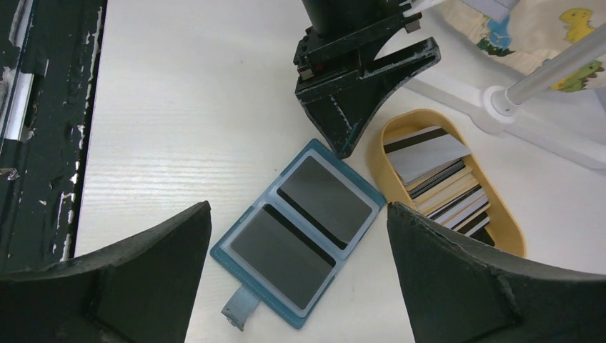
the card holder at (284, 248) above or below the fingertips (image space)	Below
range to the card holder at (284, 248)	28.1 centimetres
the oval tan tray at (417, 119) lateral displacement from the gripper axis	Right: 13.0 centimetres
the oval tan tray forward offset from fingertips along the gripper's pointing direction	18.0 centimetres
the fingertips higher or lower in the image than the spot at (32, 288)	Higher
